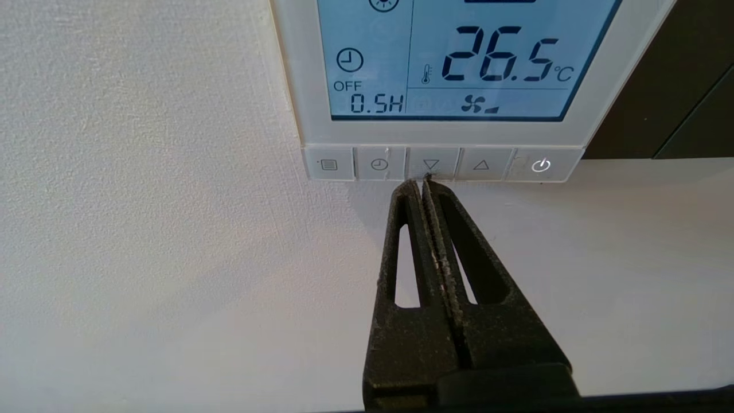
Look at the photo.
What is the distance between the buttons at (431, 165) and the control panel at (452, 74), measured point to point? Use mm. Just the number.
Answer:
32
Guess how far the buttons at (431, 165) is from the lens. Use mm. Just the number.
Answer:
115
Along the viewing direction, how far away is the control panel at (452, 74)? Use mm. Just the number.
Answer:
90
Let me know the depth of the surface at (377, 184). Use mm. Just the number.
Answer:
152
Tell me whether the surface at (94, 122) is closer to the camera than the surface at (388, 327).
Answer:
no
Does the surface at (548, 175) or the surface at (297, 156) sit farther from the camera?
Answer:
surface at (297, 156)
Say how far the surface at (562, 163) is from the surface at (548, 175). Use mm. Just the number.
Answer:
6
Work out how far the surface at (562, 163) is from the camera's viewpoint. Use mm. Just the number.
Answer:
111
